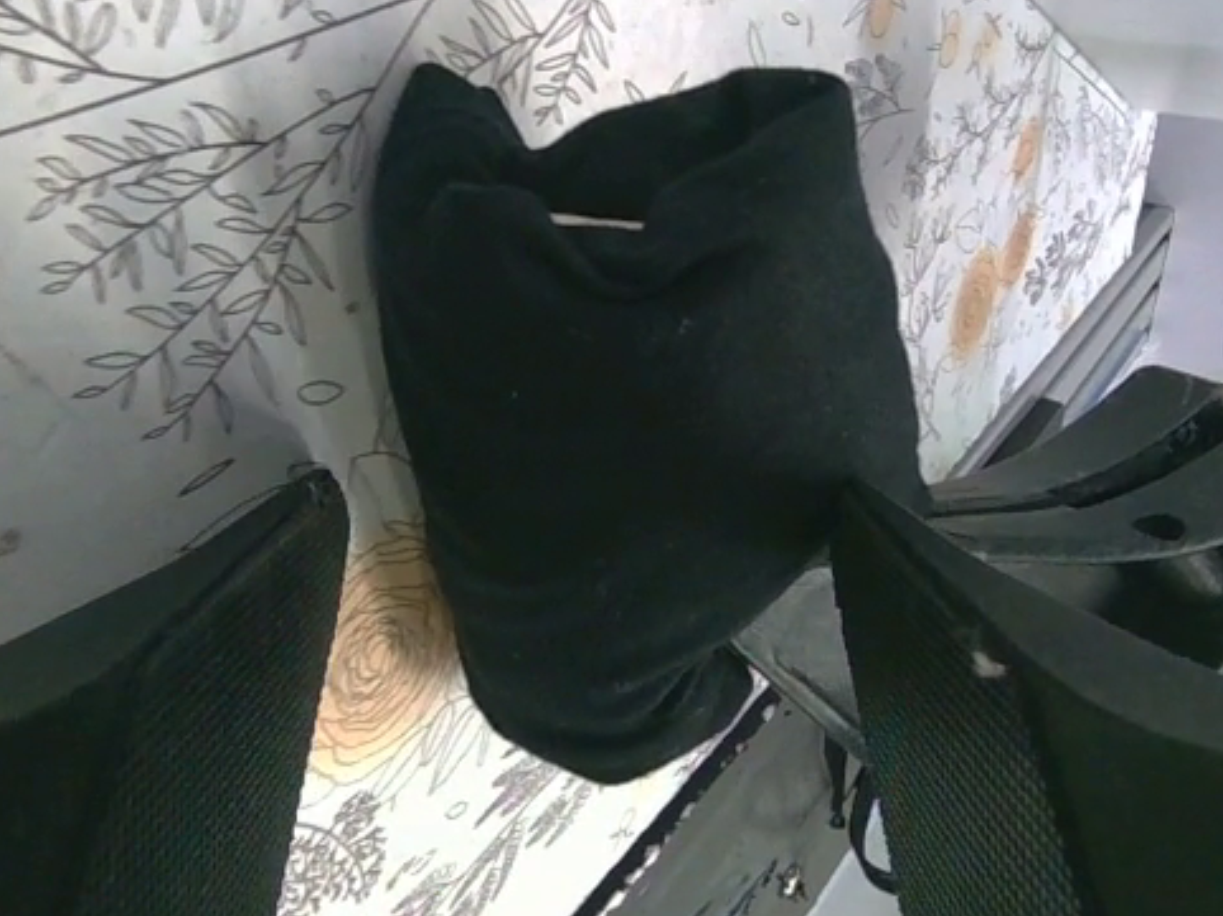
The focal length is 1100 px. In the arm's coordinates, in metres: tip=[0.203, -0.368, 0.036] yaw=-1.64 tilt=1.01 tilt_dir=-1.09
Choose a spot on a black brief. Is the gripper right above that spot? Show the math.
Black brief: at (643, 374)
Spot straight below the gripper: (431, 435)
Offset right in the image ≈ -0.010 m (as if seen from straight overhead; perspective puts the point's pixel right of the landing spot)
Offset up in the image ≈ 0.025 m
Image right, in the arm's axes = (cos(yaw), sin(yaw)) = (cos(-1.64), sin(-1.64)) = (-0.069, -0.998)
Image up, in the arm's axes = (-sin(yaw), cos(yaw)) = (0.998, -0.069)
Move = offset right * image right + offset up * image up = -0.010 * (-0.069, -0.998) + 0.025 * (0.998, -0.069) = (0.026, 0.008) m
New position = tip + move = (0.203, -0.368) + (0.026, 0.008) = (0.229, -0.360) m
Length of the move = sqrt(0.026^2 + 0.008^2) = 0.027 m
Lined up (within 0.02 m)? 0.027 >= 0.02, so no
